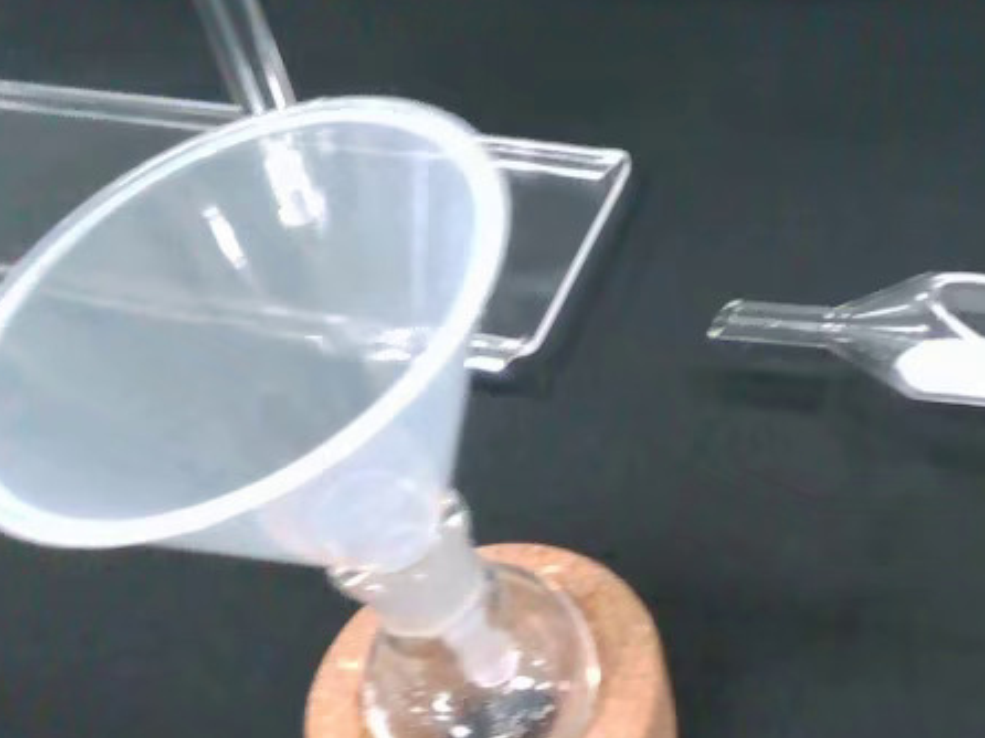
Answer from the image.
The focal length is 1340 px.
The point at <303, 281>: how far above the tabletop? 12.9 cm
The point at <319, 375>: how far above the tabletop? 11.5 cm
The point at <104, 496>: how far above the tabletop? 13.1 cm
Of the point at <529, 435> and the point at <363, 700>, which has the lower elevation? the point at <529, 435>
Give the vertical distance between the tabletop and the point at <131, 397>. 12.8 cm
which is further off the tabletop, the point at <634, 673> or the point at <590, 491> the point at <634, 673>
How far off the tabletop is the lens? 28.7 cm
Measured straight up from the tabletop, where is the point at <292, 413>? 11.2 cm
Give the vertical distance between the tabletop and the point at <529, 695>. 4.1 cm
